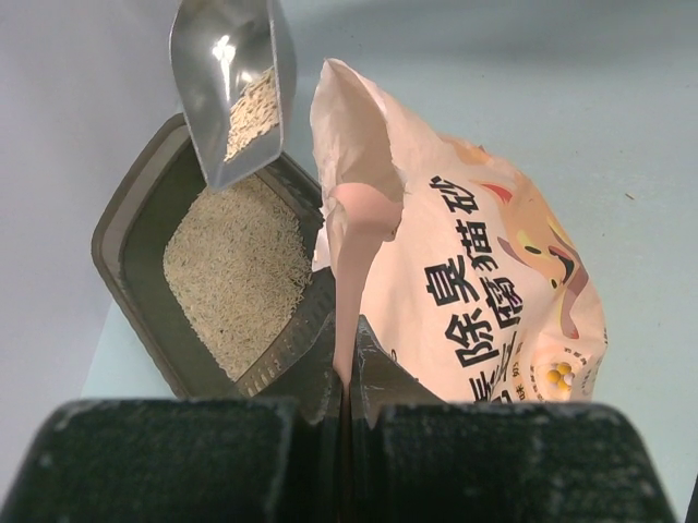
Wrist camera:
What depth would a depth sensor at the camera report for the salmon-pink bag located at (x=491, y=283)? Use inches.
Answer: 7.6 inches.
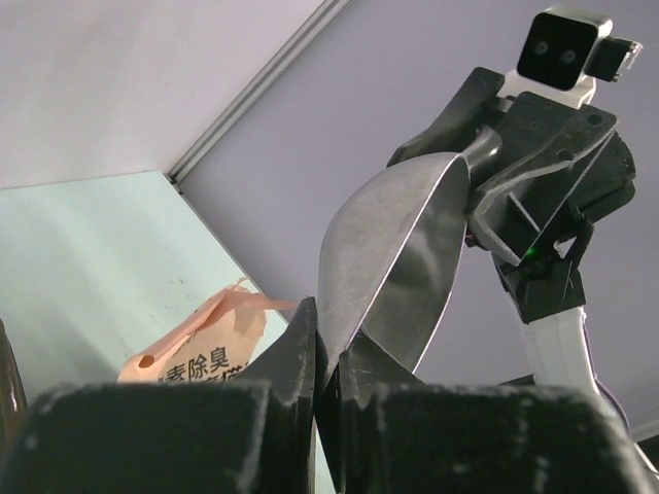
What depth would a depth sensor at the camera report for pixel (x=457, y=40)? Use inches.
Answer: 29.0 inches.
